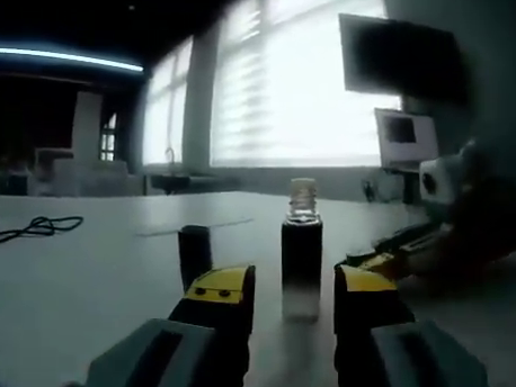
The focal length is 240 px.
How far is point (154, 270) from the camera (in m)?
0.26
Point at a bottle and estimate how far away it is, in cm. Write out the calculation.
Pixel: (301, 239)
Edges: (281, 249), (321, 250)
Size in the image = √((321 − 281)² + (250 − 249)²) = 40 px
Actual size ≈ 2.9 cm
Distance = focal length × actual size ÷ size in the image = 240 × 2.9 ÷ 40 = 17.4 cm
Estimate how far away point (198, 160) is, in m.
2.44
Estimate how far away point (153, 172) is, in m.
3.34
